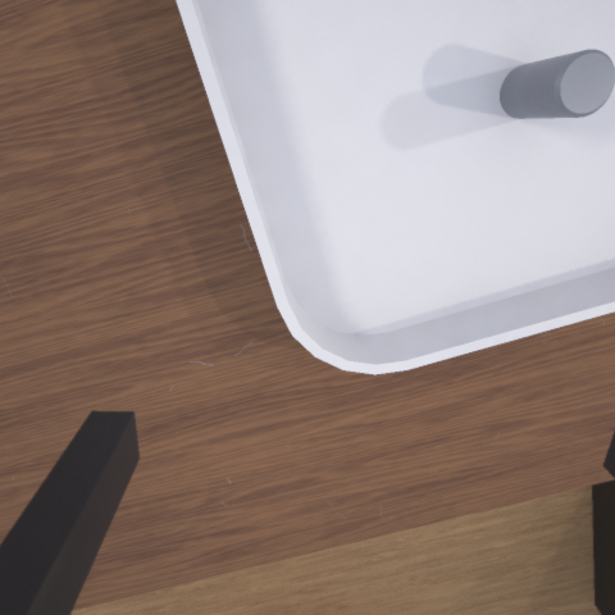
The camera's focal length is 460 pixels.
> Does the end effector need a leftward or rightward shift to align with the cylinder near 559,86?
Right.
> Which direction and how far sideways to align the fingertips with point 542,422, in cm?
Right 13.9cm.
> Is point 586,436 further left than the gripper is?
No.
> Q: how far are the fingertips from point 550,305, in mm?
182mm.
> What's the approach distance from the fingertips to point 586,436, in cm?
16.5cm.
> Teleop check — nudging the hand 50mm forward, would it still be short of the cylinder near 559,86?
Yes.
